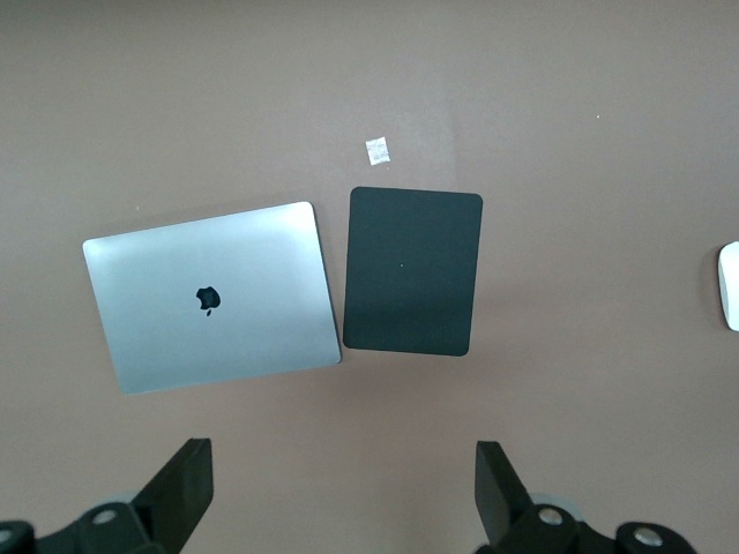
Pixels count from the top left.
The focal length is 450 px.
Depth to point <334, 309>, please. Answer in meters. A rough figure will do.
0.57 meters, roughly.

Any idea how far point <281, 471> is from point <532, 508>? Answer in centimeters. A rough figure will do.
Looks like 57 centimeters.

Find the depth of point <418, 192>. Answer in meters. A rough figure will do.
Around 0.55 meters.

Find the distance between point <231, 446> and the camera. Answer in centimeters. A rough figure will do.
61 centimeters, roughly.

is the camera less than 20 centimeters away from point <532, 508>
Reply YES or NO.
YES

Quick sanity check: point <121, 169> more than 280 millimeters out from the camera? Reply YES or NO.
YES

